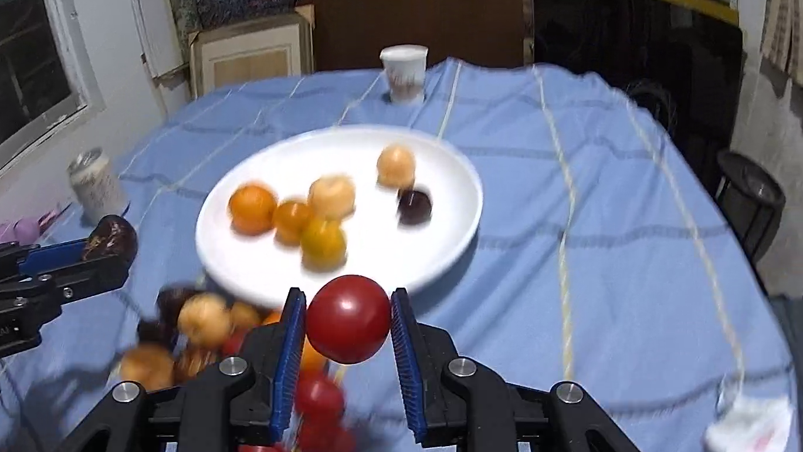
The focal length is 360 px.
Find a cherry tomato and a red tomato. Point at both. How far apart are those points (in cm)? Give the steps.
Cherry tomato: pixel (253, 203), depth: about 31.1 cm
Red tomato: pixel (348, 314), depth: about 11.2 cm
Gap in the image plane: about 9.2 cm
Depth gap = 31.1 - 11.2 = 19.9 cm
Straight-line distance = sqrt(gap in the image plane^2 + depth gap^2) = sqrt(9.2^2 + 19.9^2) = 21.9 cm
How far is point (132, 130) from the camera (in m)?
1.365
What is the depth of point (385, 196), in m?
0.351
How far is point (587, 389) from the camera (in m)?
0.167
